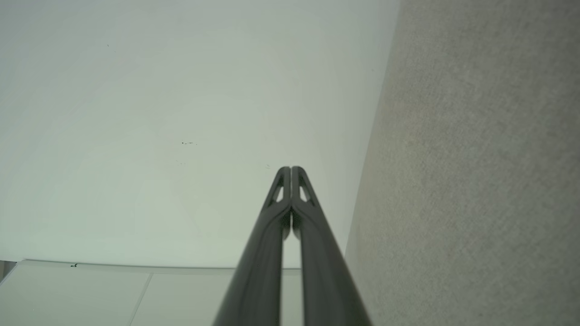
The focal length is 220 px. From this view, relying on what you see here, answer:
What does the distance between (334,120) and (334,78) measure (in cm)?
11.7

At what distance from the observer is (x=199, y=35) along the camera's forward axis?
1.694 ft

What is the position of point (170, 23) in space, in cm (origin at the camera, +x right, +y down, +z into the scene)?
(-27.9, -31.9, 50.0)

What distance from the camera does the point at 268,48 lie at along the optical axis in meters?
0.531

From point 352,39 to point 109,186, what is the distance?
2.899 ft

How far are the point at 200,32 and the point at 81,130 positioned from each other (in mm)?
468

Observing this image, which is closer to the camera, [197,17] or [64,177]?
[197,17]

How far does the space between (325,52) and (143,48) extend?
44.2 centimetres

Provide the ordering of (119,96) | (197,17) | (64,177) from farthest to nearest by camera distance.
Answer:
(64,177), (119,96), (197,17)

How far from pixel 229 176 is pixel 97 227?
0.601 metres

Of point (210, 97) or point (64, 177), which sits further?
point (64, 177)

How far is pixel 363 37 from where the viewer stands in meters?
0.517

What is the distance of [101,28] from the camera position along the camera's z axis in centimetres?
49.3

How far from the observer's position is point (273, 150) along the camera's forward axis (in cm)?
68.3

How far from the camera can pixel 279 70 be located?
558 mm

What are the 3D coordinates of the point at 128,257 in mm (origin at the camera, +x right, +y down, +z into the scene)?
(-693, 413, 921)

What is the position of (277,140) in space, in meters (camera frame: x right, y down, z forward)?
(-0.038, -0.062, 0.665)

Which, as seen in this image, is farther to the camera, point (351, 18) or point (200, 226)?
point (200, 226)

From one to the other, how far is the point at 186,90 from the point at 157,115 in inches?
4.58

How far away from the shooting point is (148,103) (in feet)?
1.947

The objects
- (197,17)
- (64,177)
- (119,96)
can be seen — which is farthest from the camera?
(64,177)

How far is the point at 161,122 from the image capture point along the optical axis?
62.5cm

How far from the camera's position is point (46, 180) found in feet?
2.363
